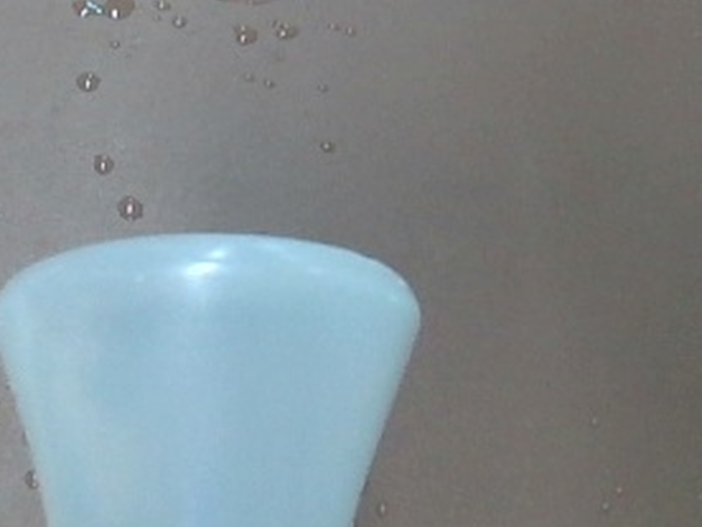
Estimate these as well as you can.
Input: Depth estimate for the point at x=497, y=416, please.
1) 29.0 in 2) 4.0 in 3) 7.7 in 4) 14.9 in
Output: 4) 14.9 in
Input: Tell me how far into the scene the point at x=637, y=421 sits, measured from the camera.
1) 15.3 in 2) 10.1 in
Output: 1) 15.3 in
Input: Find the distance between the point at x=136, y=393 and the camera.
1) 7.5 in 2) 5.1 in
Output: 2) 5.1 in
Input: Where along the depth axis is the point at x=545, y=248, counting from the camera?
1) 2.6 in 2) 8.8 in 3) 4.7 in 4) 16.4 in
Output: 4) 16.4 in
